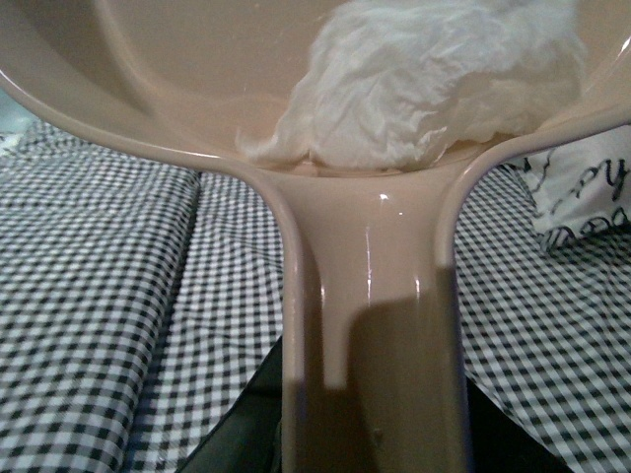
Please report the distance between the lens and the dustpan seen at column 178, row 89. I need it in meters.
0.152 m.
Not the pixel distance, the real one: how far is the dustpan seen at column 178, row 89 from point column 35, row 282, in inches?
Just about 20.2 in.
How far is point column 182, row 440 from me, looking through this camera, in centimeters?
Close to 44.6 cm.
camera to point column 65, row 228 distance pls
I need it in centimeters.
64.9 cm.
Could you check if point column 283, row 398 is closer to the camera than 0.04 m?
Nope.
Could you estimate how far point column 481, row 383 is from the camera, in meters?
Roughly 0.474 m from the viewpoint.
